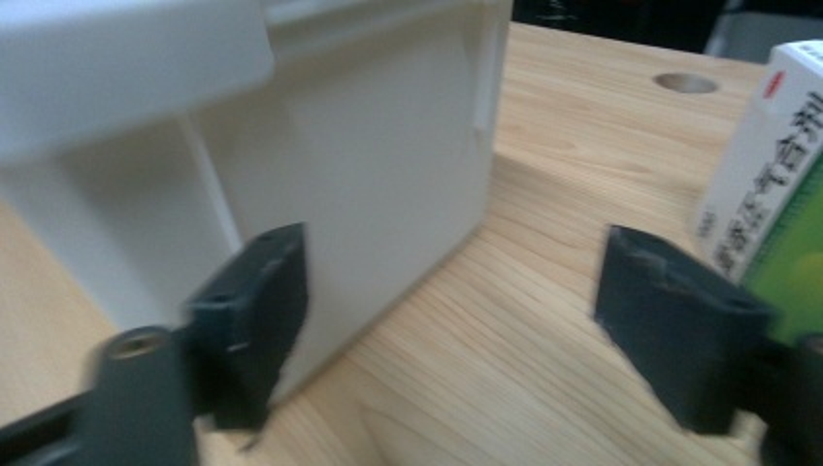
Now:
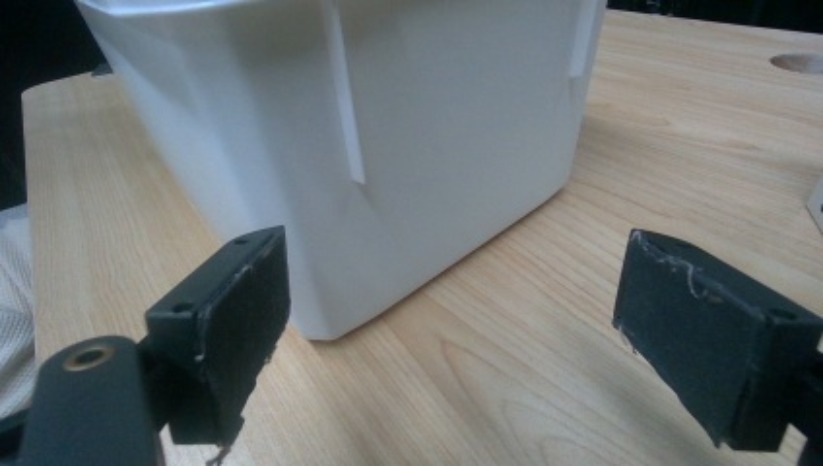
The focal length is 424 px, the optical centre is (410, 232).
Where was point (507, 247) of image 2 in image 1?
[425, 293]
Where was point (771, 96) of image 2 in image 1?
[657, 115]
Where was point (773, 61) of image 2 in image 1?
[657, 80]
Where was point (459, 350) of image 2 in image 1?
[379, 417]
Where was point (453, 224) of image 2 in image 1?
[366, 284]
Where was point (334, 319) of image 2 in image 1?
hidden
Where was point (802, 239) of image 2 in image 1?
hidden
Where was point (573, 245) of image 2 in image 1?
[489, 285]
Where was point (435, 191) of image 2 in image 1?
[343, 259]
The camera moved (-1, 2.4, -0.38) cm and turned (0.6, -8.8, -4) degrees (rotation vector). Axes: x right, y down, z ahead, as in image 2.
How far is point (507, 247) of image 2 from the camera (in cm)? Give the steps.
In image 1: (425, 293)
Lens distortion: small
Without the rotation = (425, 293) rotated by (-0.6, 8.8, 4) degrees = (487, 302)
Disparity in y = 302 - 247 = 55 px
Pixels from centre = 302 - 232 = 70 px
Depth = (focal length * move down - pixels from centre * move ahead) / disparity = (424 * 2.4 - 70 * (-0.38)) / 55 = (1017.6 - (-26.6)) / 55 = 1044.2 / 55 = 19.0 cm
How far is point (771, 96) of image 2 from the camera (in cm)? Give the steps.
In image 1: (657, 115)
Lens distortion: small
Without the rotation = (657, 115) rotated by (-0.6, 8.8, 4) degrees = (761, 129)
Disparity in y = 129 - 96 = 33 px
Pixels from centre = 129 - 232 = -103 px
Depth = (focal length * move down - pixels from centre * move ahead) / disparity = (424 * 2.4 - (-103) * (-0.38)) / 33 = (1017.6 - 39.14) / 33 = 978.46 / 33 = 29.7 cm
